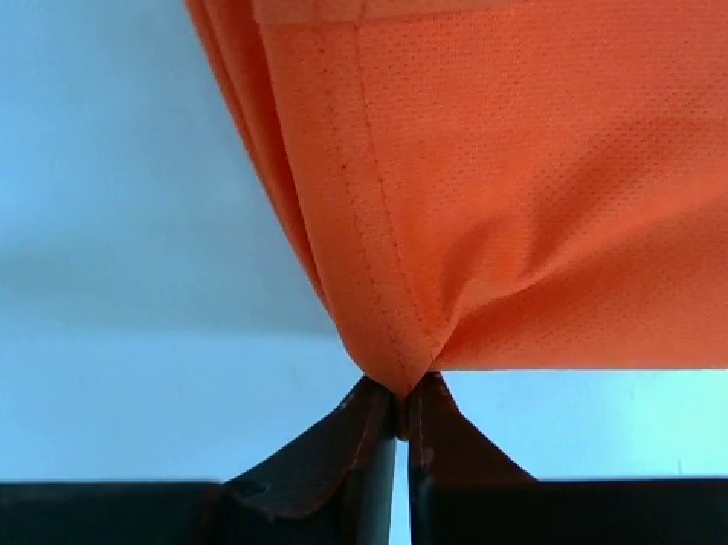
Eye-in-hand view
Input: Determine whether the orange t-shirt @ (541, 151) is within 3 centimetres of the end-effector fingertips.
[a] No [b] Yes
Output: a
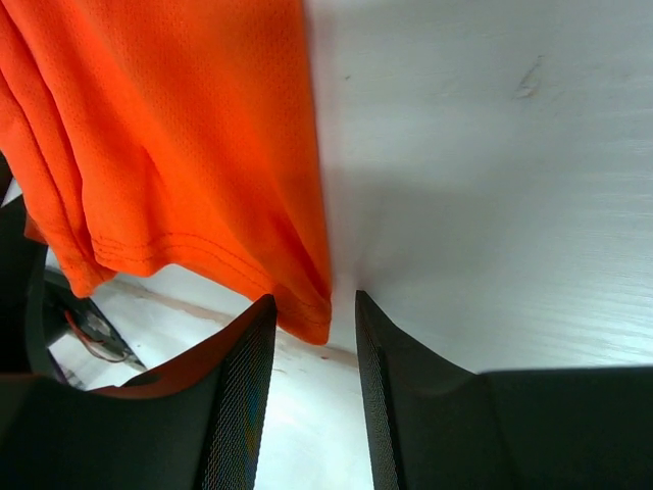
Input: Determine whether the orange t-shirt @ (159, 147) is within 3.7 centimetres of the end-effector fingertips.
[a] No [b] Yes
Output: a
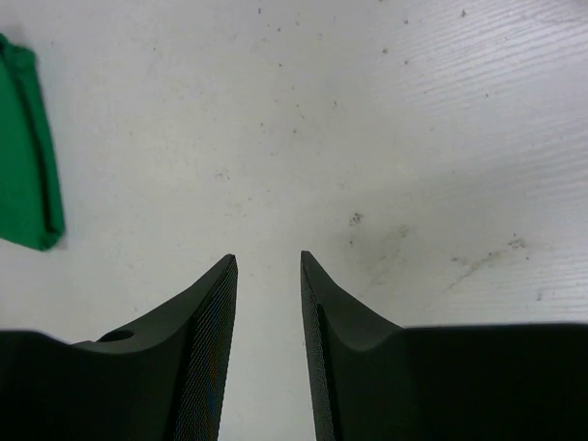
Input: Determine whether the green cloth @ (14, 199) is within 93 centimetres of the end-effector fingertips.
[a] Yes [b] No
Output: a
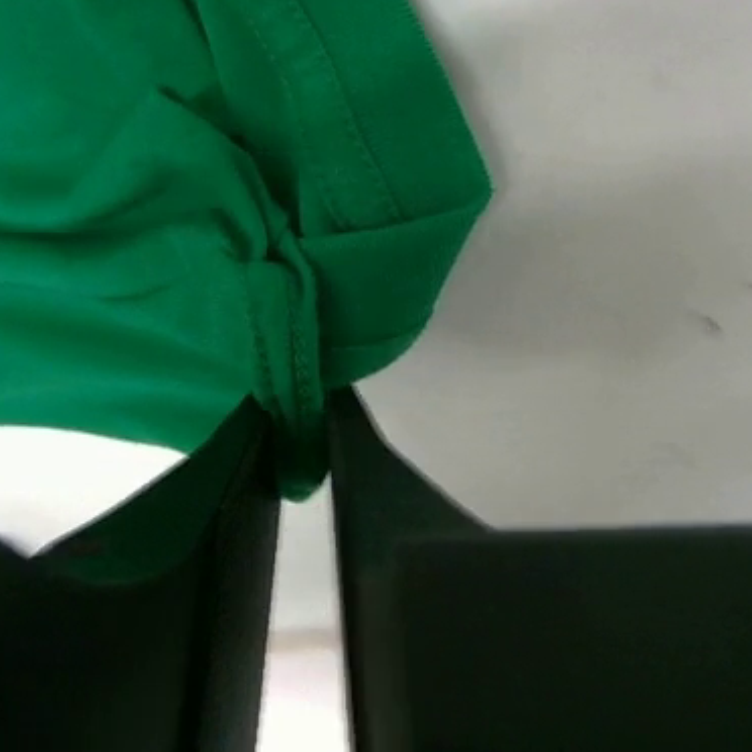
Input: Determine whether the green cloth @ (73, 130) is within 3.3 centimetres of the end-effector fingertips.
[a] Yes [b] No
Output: b
